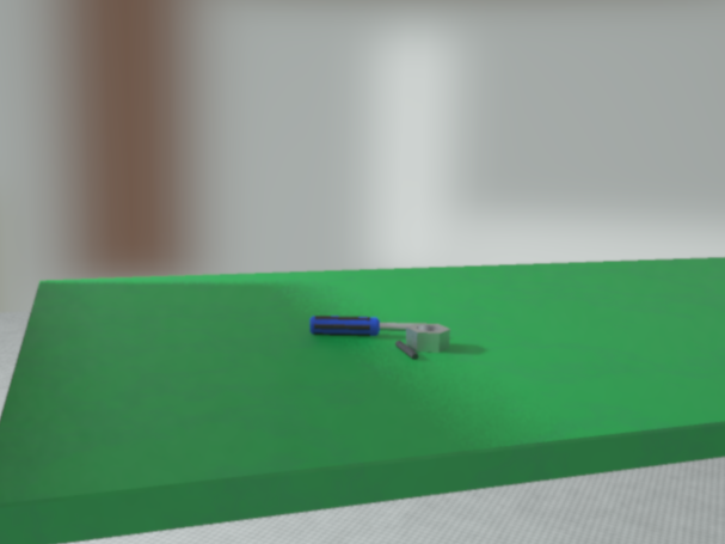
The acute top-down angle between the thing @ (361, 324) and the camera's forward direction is 88 deg.
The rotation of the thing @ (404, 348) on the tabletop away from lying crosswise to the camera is 73 deg.
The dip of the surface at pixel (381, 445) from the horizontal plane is 0 deg.
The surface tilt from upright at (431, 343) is 0 deg.
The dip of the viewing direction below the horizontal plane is 10 deg.
